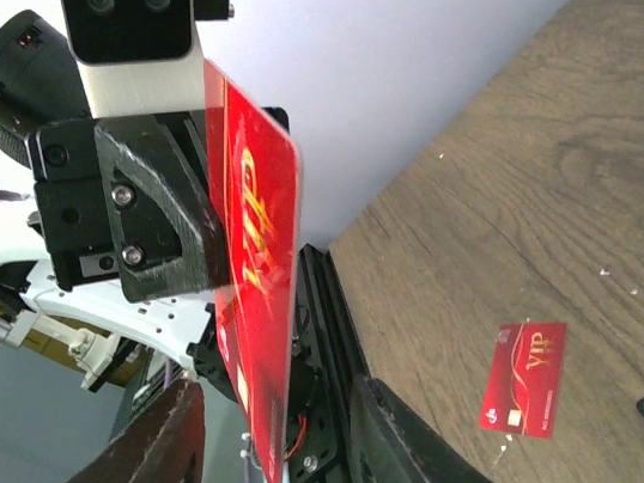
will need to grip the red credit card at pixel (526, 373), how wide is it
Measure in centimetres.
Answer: 5.0 cm
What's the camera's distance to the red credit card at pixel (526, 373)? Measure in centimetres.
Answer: 33.7 cm
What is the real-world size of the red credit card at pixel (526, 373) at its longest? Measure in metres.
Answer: 0.085 m
